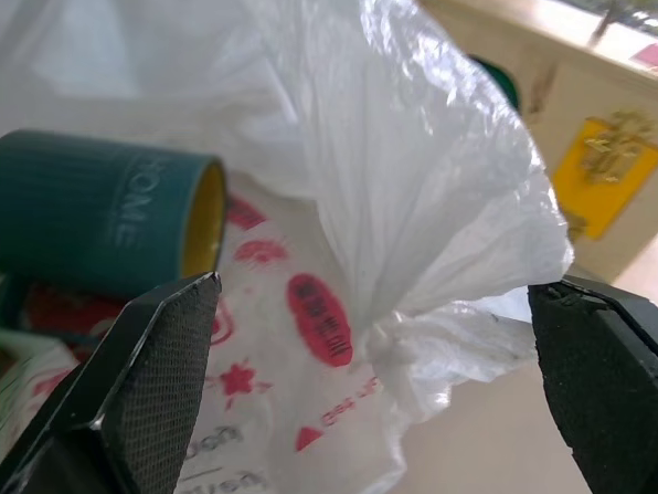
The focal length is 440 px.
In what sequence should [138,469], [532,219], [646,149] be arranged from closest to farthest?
[138,469]
[532,219]
[646,149]

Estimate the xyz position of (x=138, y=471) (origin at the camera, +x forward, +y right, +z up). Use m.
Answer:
(0.061, -0.027, -0.032)

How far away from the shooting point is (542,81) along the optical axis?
0.812ft

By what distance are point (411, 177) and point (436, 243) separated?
0.016 meters

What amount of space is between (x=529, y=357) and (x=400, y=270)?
39 mm

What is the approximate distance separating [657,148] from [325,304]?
19.5 centimetres

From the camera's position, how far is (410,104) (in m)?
0.100

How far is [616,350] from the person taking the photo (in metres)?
0.067

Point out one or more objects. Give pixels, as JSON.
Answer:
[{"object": "teal cylinder", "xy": [105, 216]}]

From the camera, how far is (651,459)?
60 mm

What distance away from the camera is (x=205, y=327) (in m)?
0.096

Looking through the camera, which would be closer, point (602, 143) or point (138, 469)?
point (138, 469)

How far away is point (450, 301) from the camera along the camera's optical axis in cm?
9.6

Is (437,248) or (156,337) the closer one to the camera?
(156,337)

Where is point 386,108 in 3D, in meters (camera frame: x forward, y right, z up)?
(0.103, 0.014, 0.033)

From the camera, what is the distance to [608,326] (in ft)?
0.227

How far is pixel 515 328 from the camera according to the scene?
103 millimetres

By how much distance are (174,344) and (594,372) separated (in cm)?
7.2
